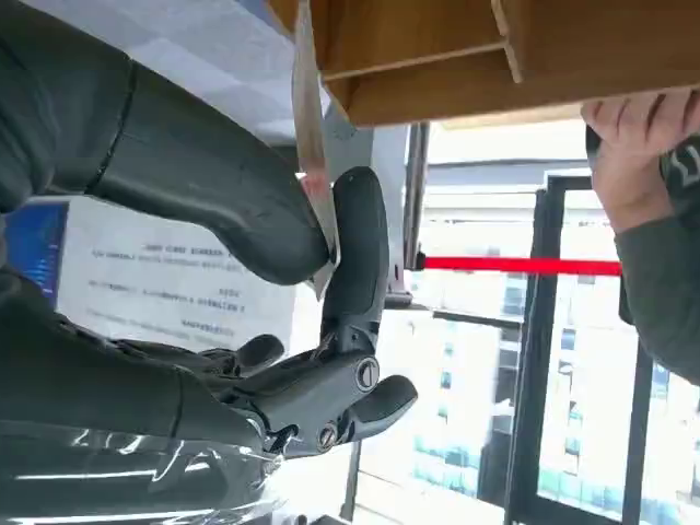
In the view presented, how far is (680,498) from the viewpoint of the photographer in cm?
279.1

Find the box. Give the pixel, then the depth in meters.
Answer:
(526, 54), 0.224 meters

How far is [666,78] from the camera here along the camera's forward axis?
0.658 feet

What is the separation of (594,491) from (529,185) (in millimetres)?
2005

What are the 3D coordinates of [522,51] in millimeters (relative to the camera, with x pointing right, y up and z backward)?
(79, 97, -220)

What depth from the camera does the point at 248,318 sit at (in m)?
3.285

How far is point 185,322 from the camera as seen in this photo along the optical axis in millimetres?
3574

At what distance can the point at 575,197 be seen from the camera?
3268mm

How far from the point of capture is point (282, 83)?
2.367 meters

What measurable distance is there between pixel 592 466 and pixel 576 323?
91.3cm

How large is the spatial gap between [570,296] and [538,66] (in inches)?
132.19

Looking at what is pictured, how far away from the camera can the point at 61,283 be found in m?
4.510

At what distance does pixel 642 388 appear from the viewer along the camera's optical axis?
2928mm

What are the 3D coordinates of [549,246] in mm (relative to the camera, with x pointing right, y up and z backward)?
(1363, 108, -3276)

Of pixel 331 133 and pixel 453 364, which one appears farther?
pixel 453 364

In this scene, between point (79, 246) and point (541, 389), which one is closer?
point (541, 389)

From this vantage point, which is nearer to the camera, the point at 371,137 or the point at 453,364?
the point at 371,137

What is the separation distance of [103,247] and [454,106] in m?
4.719

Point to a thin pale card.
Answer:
(312, 163)
